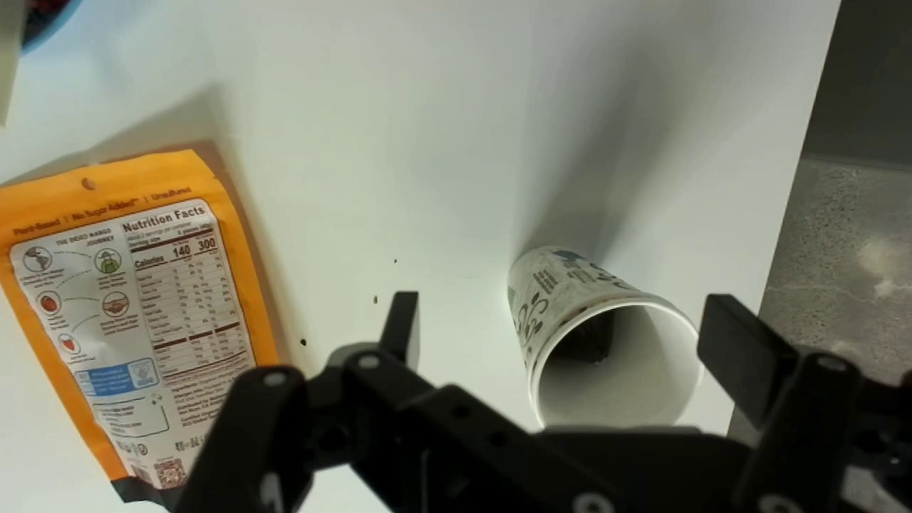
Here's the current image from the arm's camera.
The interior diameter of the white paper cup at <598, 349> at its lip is 7.6 cm.
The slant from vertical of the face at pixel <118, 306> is 64°.
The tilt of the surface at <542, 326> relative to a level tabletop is 82°.
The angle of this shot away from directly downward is 21°.
